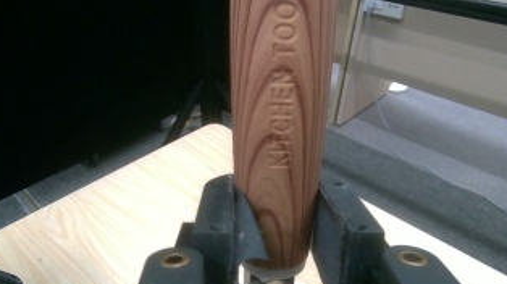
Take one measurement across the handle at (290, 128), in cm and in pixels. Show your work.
Physical span ≈ 2.3 cm
Endpoints: (233, 128), (325, 128)
Span in pixels = 325 - 233 = 92 px
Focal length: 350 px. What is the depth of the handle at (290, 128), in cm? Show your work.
Depth = focal length × physical span / span in pixels = 350 × 2.3 / 92 = 8.7 cm
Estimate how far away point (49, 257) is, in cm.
45.7
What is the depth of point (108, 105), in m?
1.406
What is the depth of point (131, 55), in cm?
137.3
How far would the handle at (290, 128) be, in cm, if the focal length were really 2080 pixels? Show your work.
Depth = focal length × physical span / span in pixels = 2080 × 2.3 / 92 = 52.0 cm
